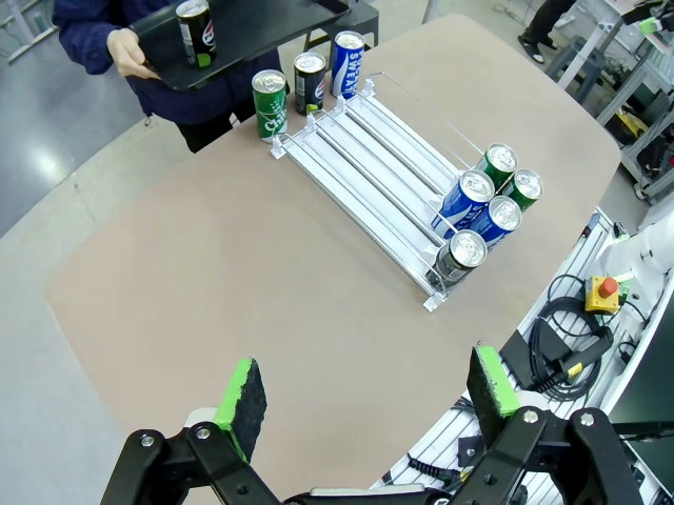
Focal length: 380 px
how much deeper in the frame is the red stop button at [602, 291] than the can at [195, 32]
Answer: 185 millimeters
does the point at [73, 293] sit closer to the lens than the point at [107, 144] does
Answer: yes
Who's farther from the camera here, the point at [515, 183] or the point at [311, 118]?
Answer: the point at [311, 118]
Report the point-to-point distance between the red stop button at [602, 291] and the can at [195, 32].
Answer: 927 millimeters
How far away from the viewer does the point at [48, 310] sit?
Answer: 1332 millimeters
